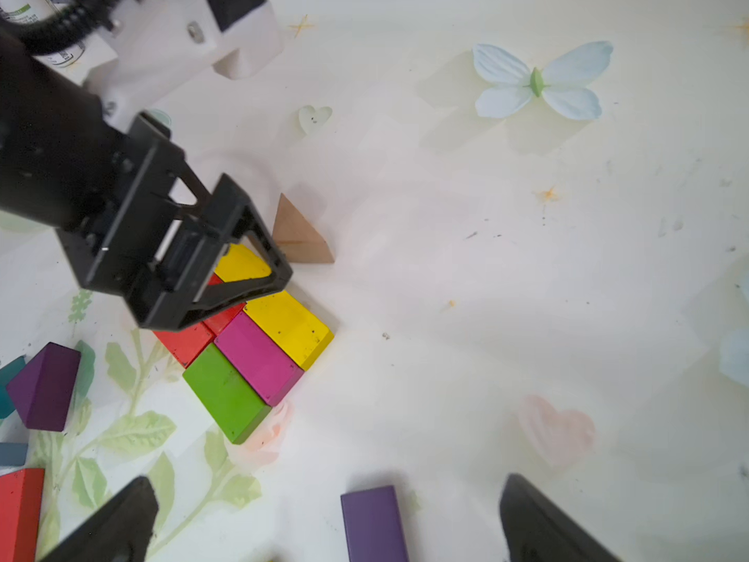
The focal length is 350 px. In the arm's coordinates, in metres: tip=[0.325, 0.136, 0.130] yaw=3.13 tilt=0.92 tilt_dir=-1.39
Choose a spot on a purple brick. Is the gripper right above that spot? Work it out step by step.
Purple brick: pixel (376, 538)
Going straight down, the gripper lands at: (379, 476)
Error right in the image ≈ -0.001 m
Error up in the image ≈ -0.027 m
Image right, in the arm's axes = (cos(yaw), sin(yaw)) = (cos(3.13), sin(3.13)) = (-1.000, 0.012)
Image up, in the arm's axes = (-sin(yaw), cos(yaw)) = (-0.012, -1.000)
Move = error right * image right + error up * image up = -0.001 * (-1.000, 0.012) + (-0.027) * (-0.012, -1.000) = (0.001, 0.027) m
Target = tip + move = (0.325, 0.136) + (0.001, 0.027) = (0.326, 0.163) m
Distance to move = sqrt(0.001^2 + 0.027^2) = 0.027 m
Lined up (within 0.02 m)? 0.027 >= 0.02, so no
